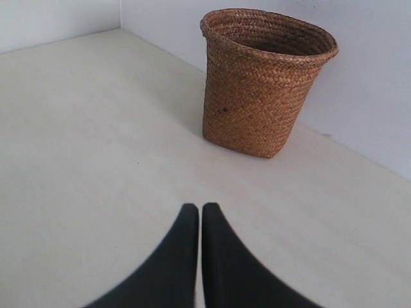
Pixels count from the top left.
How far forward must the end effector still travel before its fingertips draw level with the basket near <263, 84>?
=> roughly 43.6cm
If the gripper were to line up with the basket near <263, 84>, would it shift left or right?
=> right
